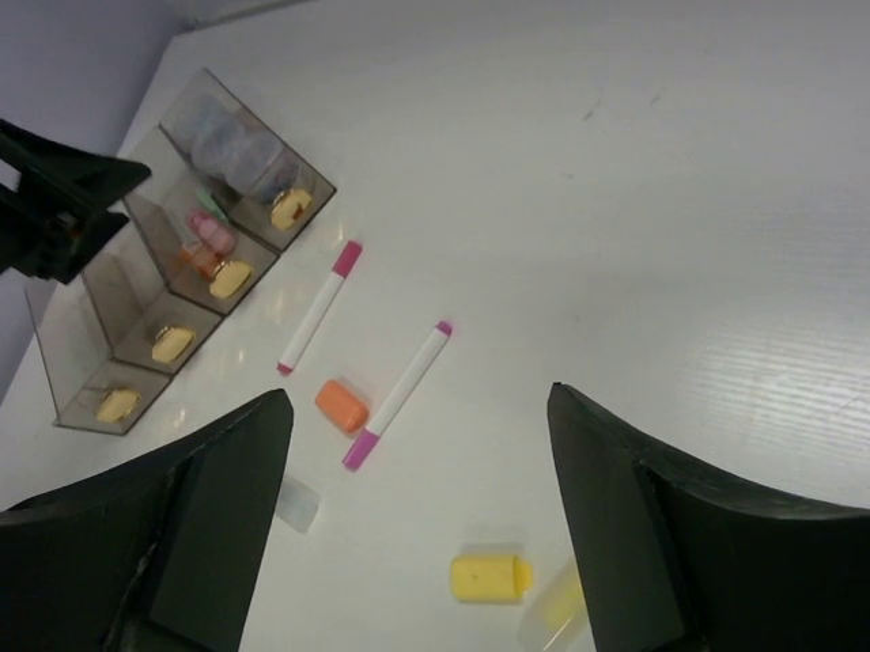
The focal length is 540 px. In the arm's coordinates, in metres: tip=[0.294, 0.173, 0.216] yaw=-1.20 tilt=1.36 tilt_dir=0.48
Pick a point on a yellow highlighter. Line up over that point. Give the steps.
Yellow highlighter: at (481, 577)
Going straight down, the gripper lands at: (591, 493)
Error right in the image ≈ -0.063 m
Error up in the image ≈ -0.042 m
Image right, in the arm's axes = (cos(yaw), sin(yaw)) = (cos(-1.20), sin(-1.20)) = (0.362, -0.932)
Image up, in the arm's axes = (-sin(yaw), cos(yaw)) = (0.932, 0.362)
Move = error right × image right + error up × image up = -0.063 × (0.362, -0.932) + (-0.042) × (0.932, 0.362) = (-0.062, 0.044) m
New position = tip + move = (0.294, 0.173) + (-0.062, 0.044) = (0.232, 0.217) m
Distance to move = √((-0.062)² + 0.044²) = 0.076 m
Lined up to begin with (within 0.02 m)? 0.076 ≥ 0.02, so no
